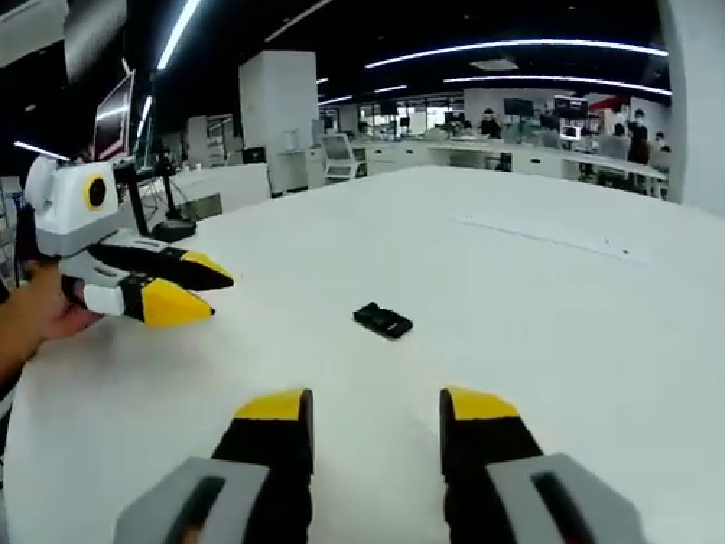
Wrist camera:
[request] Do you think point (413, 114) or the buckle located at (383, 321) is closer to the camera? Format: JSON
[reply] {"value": "buckle located at (383, 321)"}
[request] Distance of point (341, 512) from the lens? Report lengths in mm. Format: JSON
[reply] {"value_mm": 96}
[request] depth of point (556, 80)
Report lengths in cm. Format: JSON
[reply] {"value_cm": 356.8}
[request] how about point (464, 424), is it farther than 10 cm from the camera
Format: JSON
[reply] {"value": false}
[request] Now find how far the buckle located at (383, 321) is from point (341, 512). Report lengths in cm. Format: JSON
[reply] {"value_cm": 13.4}
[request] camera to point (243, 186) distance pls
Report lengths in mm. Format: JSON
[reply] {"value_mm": 2005}
